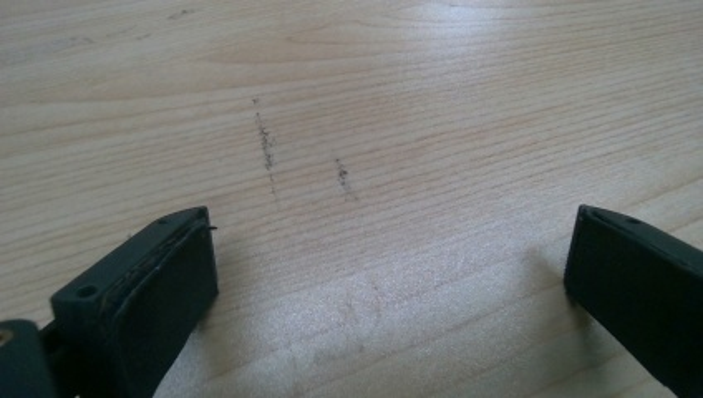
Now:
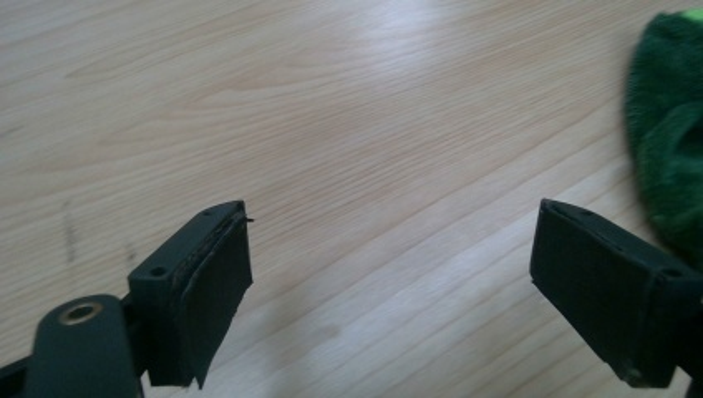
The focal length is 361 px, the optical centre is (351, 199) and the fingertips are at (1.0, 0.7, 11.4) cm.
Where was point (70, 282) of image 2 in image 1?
[271, 191]
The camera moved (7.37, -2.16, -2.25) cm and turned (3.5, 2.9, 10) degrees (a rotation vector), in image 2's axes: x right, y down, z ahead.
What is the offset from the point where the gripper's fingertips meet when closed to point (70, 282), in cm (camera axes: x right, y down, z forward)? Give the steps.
Match in image 1: (271, 191)
Lens distortion: small
With the camera's turn undone = (271, 191) rotated by (-3.5, -2.9, -10) degrees = (253, 229)
Parallax in x = 253 − 70 = 183 px
Pixels from centre = 253 − 351 = -98 px
Depth = (focal length × move right − pixels from centre × move ahead) / parallax = (361 × 7.37 − (-98) × (-2.25)) / 183 = (2660.57 − 220.5) / 183 = 2440.07 / 183 = 13.3 cm
Right of the camera ≈ -10.5 cm
Down from the camera ≈ 3.1 cm
From the fingertips = (right, down, depth) − fingertips = (-10.5, 3.1, 13.3) − (1.0, 0.7, 11.4) = (-11.5, 2.4, 1.9) cm
Would closing now pinch that exact spot? no
